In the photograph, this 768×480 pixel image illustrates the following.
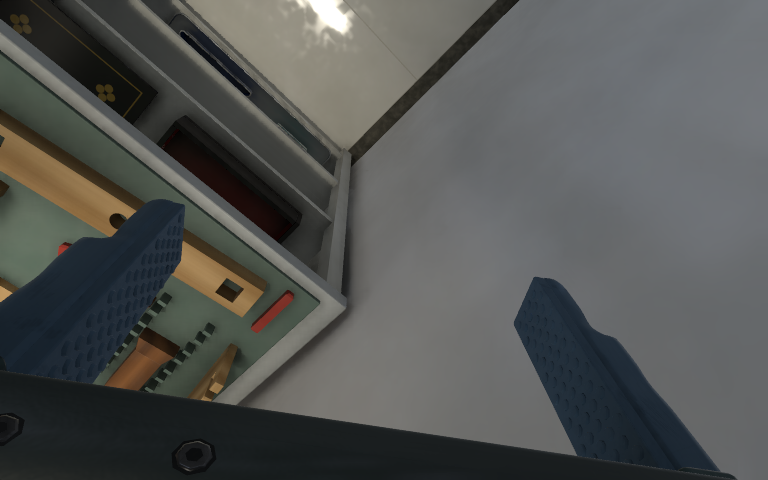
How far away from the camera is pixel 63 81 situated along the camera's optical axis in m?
0.519

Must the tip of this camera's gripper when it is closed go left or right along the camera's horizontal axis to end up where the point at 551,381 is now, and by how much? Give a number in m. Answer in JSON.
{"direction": "right", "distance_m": 0.054}

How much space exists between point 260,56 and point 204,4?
17.6 centimetres

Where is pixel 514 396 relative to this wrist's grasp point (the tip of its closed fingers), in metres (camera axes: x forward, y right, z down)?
(0.196, 0.103, 0.106)

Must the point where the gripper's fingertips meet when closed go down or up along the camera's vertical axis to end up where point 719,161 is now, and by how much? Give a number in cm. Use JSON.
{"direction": "up", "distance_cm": 6.7}

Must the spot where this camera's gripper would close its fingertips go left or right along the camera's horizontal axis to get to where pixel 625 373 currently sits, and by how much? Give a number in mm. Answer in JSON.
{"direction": "right", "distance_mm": 66}

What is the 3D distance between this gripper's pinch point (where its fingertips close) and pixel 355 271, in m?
0.613

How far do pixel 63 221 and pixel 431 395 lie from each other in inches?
19.21

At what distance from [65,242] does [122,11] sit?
1.905 feet

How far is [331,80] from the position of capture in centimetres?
128.8

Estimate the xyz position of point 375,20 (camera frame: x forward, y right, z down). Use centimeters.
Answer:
(122.8, -2.2, -56.9)

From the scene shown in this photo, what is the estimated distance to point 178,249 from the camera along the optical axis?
0.467ft

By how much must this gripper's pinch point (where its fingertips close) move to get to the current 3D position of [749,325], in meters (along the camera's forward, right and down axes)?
(0.106, 0.207, 0.038)

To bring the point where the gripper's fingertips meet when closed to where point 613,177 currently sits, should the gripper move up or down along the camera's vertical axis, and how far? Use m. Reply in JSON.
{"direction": "up", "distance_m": 0.066}

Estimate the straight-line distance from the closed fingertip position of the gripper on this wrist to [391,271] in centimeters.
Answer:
50.8

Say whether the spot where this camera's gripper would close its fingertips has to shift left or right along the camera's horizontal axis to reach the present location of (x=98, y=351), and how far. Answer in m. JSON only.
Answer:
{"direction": "left", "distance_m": 0.052}

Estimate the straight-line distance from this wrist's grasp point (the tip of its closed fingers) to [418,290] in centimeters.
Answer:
41.8

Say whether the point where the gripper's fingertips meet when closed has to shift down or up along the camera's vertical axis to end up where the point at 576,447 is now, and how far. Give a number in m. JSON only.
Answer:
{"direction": "down", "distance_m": 0.042}

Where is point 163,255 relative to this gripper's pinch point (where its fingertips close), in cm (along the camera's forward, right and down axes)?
(-2.5, -5.2, -0.5)

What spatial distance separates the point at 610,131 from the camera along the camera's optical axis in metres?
0.486
